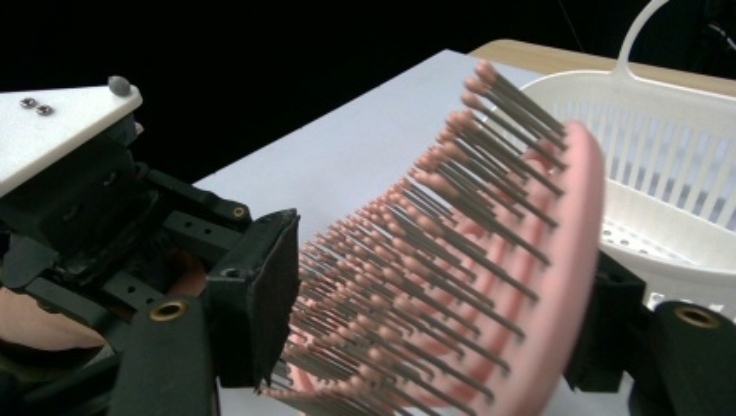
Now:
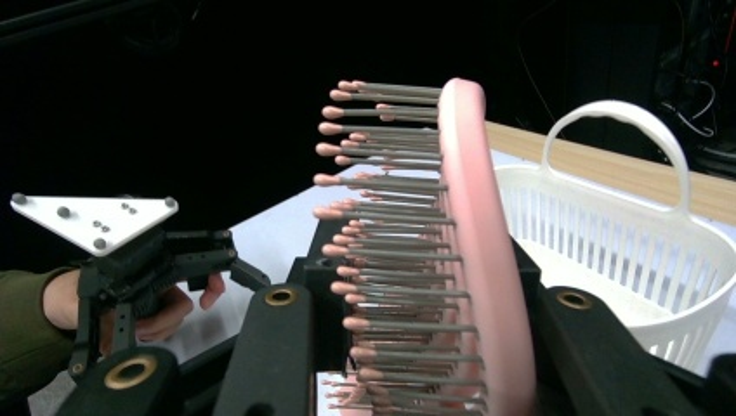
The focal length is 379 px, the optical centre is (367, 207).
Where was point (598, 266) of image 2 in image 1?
[676, 203]
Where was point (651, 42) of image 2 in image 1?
out of view
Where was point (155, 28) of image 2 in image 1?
out of view
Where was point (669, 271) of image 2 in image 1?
out of view
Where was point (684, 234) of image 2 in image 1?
out of view
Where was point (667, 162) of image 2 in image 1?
hidden
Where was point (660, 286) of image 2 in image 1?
out of view
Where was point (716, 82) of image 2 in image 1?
out of view
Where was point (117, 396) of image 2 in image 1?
on the gripper
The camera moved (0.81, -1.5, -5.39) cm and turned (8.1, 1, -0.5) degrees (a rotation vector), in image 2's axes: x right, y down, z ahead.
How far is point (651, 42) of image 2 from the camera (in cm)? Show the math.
Same point in image 1: out of view, so can't triangulate
Depth: about 102.7 cm
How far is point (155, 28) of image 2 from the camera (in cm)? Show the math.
Same point in image 1: out of view, so can't triangulate
Depth: about 83.0 cm
